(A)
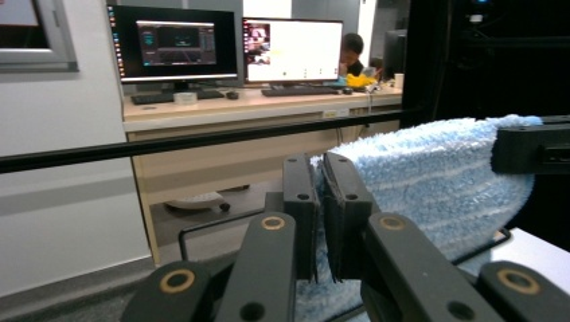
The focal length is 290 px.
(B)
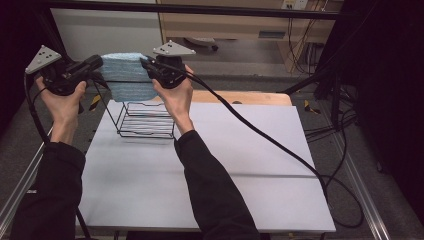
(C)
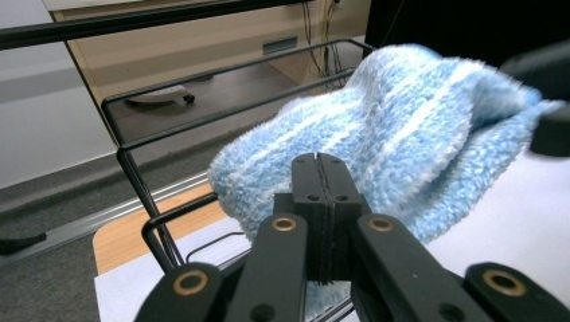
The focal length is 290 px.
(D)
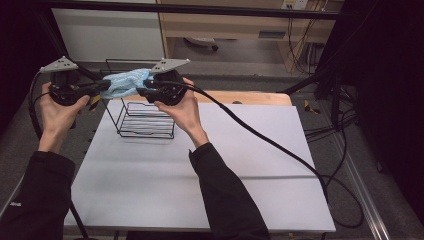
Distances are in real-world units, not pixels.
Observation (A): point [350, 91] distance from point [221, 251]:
1.14 m.
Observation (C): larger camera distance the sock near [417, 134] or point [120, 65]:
Point [120, 65].
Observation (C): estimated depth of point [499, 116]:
0.12 m.
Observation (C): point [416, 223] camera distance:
0.12 m.
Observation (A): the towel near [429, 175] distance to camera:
0.14 m.
